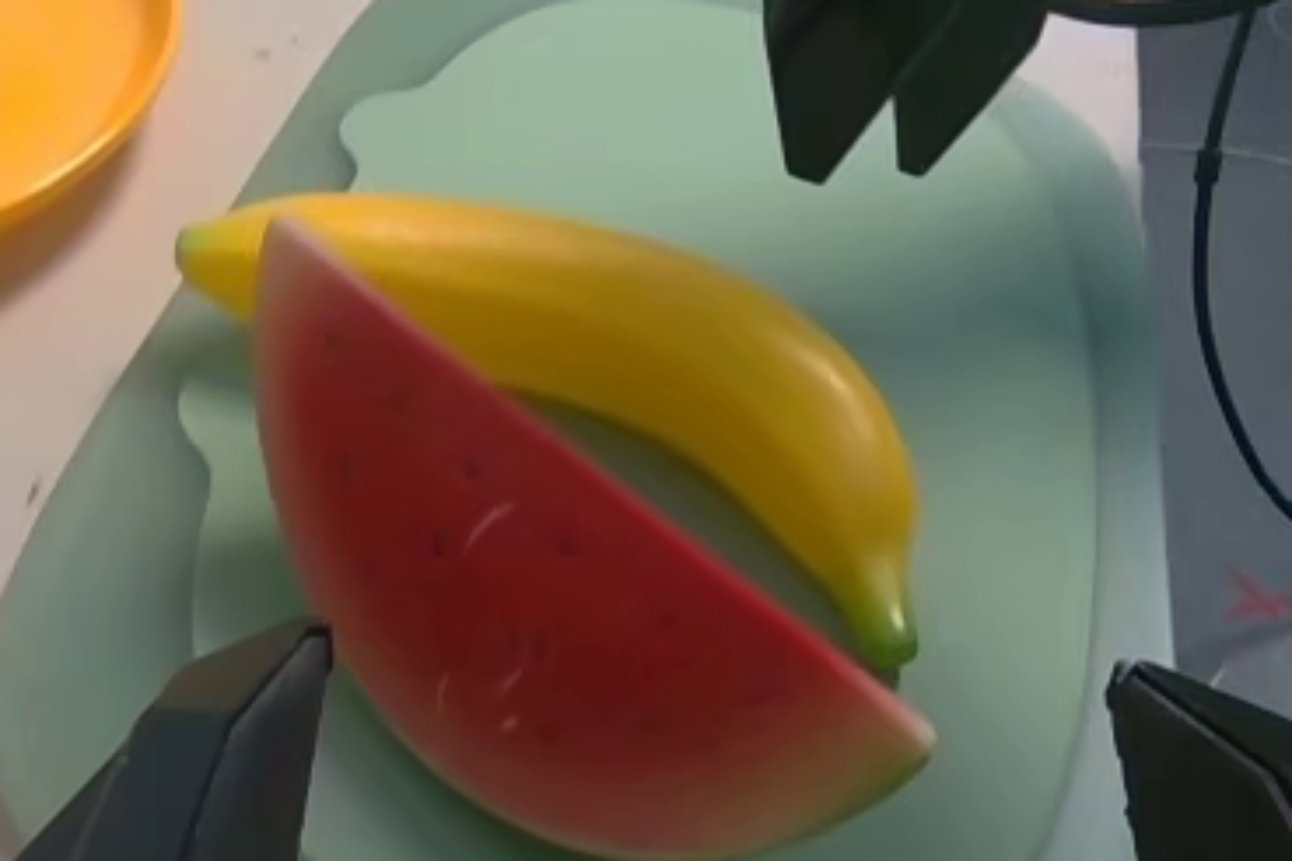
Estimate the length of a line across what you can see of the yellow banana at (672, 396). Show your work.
Physical size ≈ 12.3 cm
Endpoints: (310, 196), (910, 528)
Apparent size = √((910 - 310)² + (528 - 196)²) = 686 px
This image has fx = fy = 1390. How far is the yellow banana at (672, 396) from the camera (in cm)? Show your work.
Distance = focal length · physical size / apparent size = 1390 · 12.3 / 686 = 24.9 cm
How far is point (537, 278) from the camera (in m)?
0.250
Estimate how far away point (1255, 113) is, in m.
2.071
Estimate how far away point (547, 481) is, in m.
0.180
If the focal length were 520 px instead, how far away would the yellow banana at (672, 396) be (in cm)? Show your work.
Distance = focal length · physical size / apparent size = 520 · 12.3 / 686 = 9.3 cm
